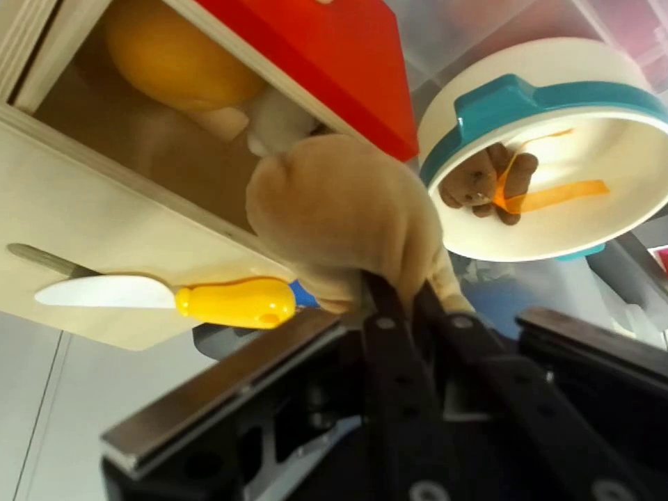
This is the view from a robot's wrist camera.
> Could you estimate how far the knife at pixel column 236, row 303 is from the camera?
23.1 cm
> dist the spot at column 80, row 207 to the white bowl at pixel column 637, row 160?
28.3 cm
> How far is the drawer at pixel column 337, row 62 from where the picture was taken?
17.1 cm
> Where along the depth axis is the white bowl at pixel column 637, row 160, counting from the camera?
29.0 cm
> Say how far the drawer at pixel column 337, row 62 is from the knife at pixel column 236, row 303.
11.5 cm
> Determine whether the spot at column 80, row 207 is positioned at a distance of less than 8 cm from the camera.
nope
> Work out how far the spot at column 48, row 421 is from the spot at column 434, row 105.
111.6 cm
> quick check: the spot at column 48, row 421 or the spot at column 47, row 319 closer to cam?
the spot at column 47, row 319
